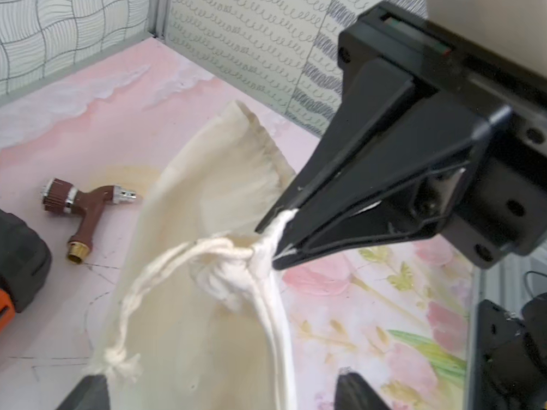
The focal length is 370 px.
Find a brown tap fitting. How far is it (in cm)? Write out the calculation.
Pixel: (62, 199)
Opposite edges: (49, 182), (98, 223)
Span in pixels = sqrt((98 - 49)**2 + (223 - 182)**2) = 64 px
Actual span ~ 7.2 cm
Depth = focal length * actual span / span in pixels = 370 * 7.2 / 64 = 41.6 cm
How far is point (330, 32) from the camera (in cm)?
66.1
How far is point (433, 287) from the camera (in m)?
0.526
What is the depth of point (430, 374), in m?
0.439
